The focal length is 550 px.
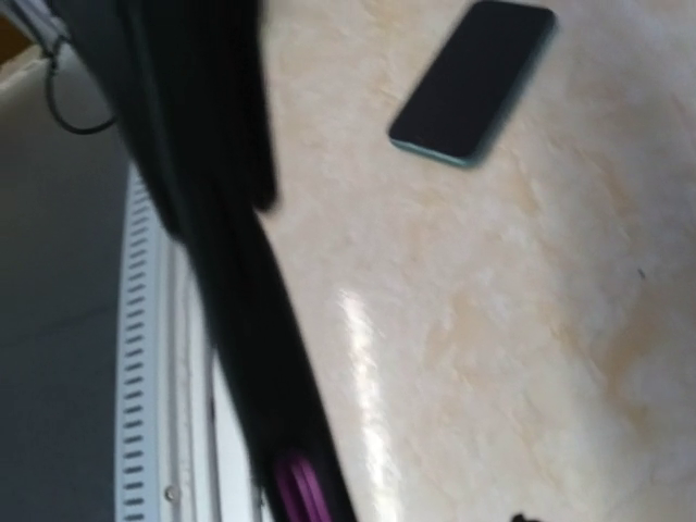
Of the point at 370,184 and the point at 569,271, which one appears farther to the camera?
the point at 370,184

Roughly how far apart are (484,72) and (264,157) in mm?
306

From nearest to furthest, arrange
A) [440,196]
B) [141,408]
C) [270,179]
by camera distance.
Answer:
1. [270,179]
2. [440,196]
3. [141,408]

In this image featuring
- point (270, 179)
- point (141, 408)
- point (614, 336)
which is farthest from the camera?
point (141, 408)

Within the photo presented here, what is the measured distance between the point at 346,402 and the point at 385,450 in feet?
0.123

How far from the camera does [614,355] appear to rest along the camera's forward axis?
0.267 metres

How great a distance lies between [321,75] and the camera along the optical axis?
444 mm

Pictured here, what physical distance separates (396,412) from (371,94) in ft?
0.782

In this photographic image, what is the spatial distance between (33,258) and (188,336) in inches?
9.44

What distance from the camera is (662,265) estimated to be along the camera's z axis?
0.899 ft

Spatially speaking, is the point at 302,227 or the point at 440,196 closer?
the point at 440,196

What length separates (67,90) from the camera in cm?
62.4

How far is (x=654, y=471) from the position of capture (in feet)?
0.775

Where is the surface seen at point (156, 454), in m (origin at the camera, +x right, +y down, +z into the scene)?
(-0.126, 0.130, 0.353)

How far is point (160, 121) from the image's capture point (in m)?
0.082

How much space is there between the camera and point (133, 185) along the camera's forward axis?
1.587 feet

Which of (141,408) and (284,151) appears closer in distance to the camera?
(141,408)

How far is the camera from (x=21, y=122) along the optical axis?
649mm

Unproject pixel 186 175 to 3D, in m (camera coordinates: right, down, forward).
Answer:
(-0.022, -0.012, 0.078)

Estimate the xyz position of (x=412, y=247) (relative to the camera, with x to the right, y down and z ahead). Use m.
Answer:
(0.043, -0.009, 0.343)

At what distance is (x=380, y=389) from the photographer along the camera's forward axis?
31.3 cm

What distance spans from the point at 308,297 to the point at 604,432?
195 millimetres

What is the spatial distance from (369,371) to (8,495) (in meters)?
0.326
